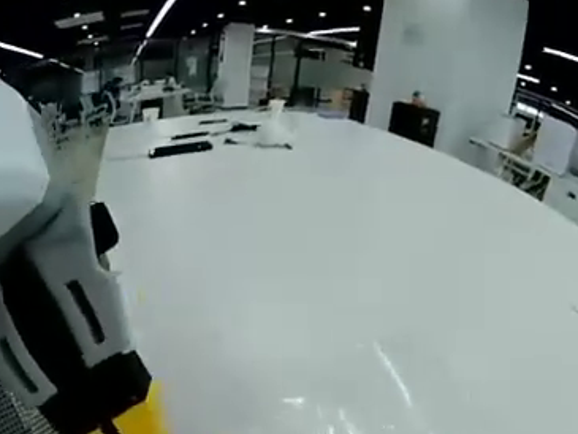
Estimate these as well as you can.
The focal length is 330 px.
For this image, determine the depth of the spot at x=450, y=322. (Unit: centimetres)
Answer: 30.2 cm or so.
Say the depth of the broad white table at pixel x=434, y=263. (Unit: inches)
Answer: 16.1 in from the camera.
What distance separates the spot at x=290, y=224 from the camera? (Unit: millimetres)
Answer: It's roughly 468 mm from the lens.
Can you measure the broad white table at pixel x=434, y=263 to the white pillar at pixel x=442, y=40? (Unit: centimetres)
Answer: Looks like 250.4 cm.
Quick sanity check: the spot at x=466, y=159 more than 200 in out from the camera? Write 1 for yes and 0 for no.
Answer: 0
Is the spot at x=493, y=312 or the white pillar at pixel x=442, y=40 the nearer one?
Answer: the spot at x=493, y=312
